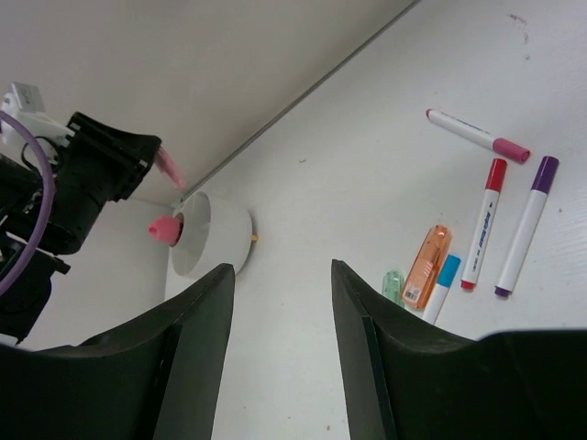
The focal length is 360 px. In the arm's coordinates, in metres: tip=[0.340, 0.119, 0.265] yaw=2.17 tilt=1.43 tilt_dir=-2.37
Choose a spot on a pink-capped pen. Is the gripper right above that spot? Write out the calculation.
Pink-capped pen: pixel (477, 137)
Where the gripper would land: (521, 332)
Gap right in the image ≈ 0.017 m (measured in the arm's xy plane; from this camera angle, the point appears left of the landing spot)
Gap up in the image ≈ 0.182 m
Image right, in the arm's axes = (cos(yaw), sin(yaw)) = (cos(2.17), sin(2.17)) = (-0.564, 0.826)
Image up, in the arm's axes = (-sin(yaw), cos(yaw)) = (-0.826, -0.564)
Move = gap right × image right + gap up × image up = 0.017 × (-0.564, 0.826) + 0.182 × (-0.826, -0.564) = (-0.160, -0.089) m
Target = tip + move = (0.340, 0.119) + (-0.160, -0.089) = (0.180, 0.030) m
Length of the move = √((-0.160)² + (-0.089)²) = 0.183 m
Lined up (within 0.02 m)? 0.183 ≥ 0.02, so no
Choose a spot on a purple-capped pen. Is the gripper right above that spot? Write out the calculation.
Purple-capped pen: pixel (525, 225)
Where the gripper would land: (521, 332)
Gap right in the image ≈ 0.030 m
Gap up in the image ≈ 0.084 m
Image right, in the arm's axes = (cos(yaw), sin(yaw)) = (cos(2.17), sin(2.17)) = (-0.564, 0.826)
Image up, in the arm's axes = (-sin(yaw), cos(yaw)) = (-0.826, -0.564)
Move = gap right × image right + gap up × image up = 0.030 × (-0.564, 0.826) + 0.084 × (-0.826, -0.564) = (-0.086, -0.023) m
Target = tip + move = (0.340, 0.119) + (-0.086, -0.023) = (0.254, 0.096) m
Length of the move = √((-0.086)² + (-0.023)²) = 0.089 m
Lined up (within 0.02 m)? 0.089 ≥ 0.02, so no
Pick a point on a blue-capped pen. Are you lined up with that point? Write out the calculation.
Blue-capped pen: pixel (442, 284)
Where the gripper would land: (521, 332)
Gap right in the image ≈ -0.054 m
Gap up in the image ≈ 0.052 m
Image right, in the arm's axes = (cos(yaw), sin(yaw)) = (cos(2.17), sin(2.17)) = (-0.564, 0.826)
Image up, in the arm's axes = (-sin(yaw), cos(yaw)) = (-0.826, -0.564)
Move = gap right × image right + gap up × image up = -0.054 × (-0.564, 0.826) + 0.052 × (-0.826, -0.564) = (-0.012, -0.074) m
Target = tip + move = (0.340, 0.119) + (-0.012, -0.074) = (0.328, 0.045) m
Length of the move = √((-0.012)² + (-0.074)²) = 0.075 m
Lined up (within 0.02 m)? 0.075 ≥ 0.02, so no
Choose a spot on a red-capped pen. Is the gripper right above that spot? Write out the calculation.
Red-capped pen: pixel (485, 225)
Where the gripper would land: (521, 332)
Gap right in the image ≈ -0.001 m
Gap up in the image ≈ 0.095 m
Image right, in the arm's axes = (cos(yaw), sin(yaw)) = (cos(2.17), sin(2.17)) = (-0.564, 0.826)
Image up, in the arm's axes = (-sin(yaw), cos(yaw)) = (-0.826, -0.564)
Move = gap right × image right + gap up × image up = -0.001 × (-0.564, 0.826) + 0.095 × (-0.826, -0.564) = (-0.078, -0.054) m
Target = tip + move = (0.340, 0.119) + (-0.078, -0.054) = (0.262, 0.065) m
Length of the move = √((-0.078)² + (-0.054)²) = 0.095 m
Lined up (within 0.02 m)? 0.095 ≥ 0.02, so no
